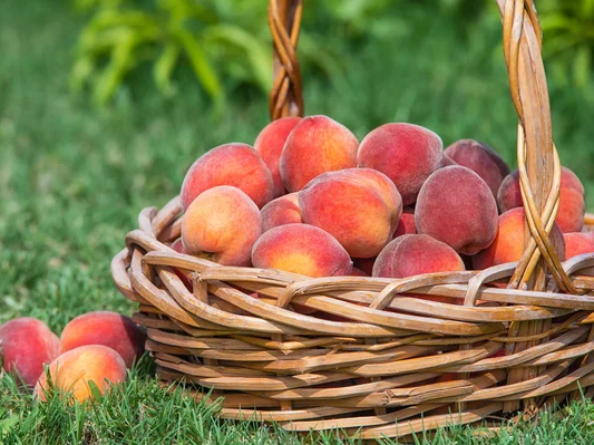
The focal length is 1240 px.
How far away does the peach seen at 301,251 sit from the point where this was shot?
Answer: 89.2 cm
How long is the peach seen at 301,251, measured along its longest visible side?
Answer: 7.0 cm
